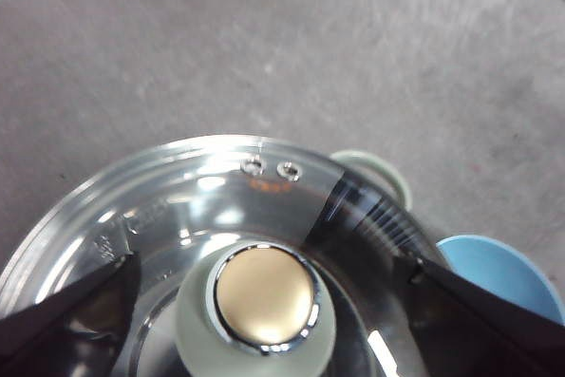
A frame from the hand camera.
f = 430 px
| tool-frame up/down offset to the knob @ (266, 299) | down by 4 centimeters |
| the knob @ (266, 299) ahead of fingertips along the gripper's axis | 3 centimeters |
